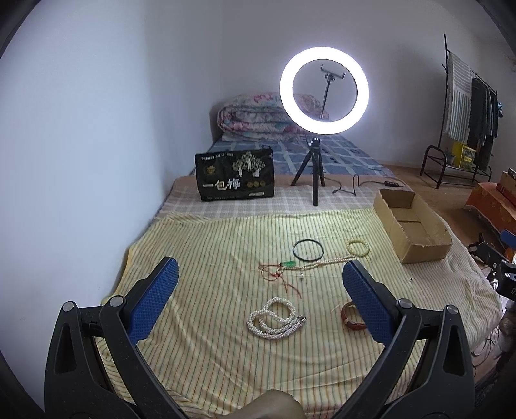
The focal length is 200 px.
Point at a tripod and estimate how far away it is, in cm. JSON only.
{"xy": [318, 168], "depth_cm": 58.7}
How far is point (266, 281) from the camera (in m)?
0.357
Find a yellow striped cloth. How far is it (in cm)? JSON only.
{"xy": [210, 245], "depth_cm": 43.5}
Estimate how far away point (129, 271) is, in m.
0.348
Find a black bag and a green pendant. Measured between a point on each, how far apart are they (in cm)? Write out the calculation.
Black bag: pixel (235, 177), depth ≈ 59.2 cm
Green pendant: pixel (290, 264), depth ≈ 39.3 cm
Difference across the image ≈ 24.3 cm
Depth difference = 59.2 − 39.3 = 19.9 cm
Straight-line distance = √(difference across the image² + depth difference²) = √(24.3² + 19.9²) = 31.4 cm
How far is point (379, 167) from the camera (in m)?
0.916
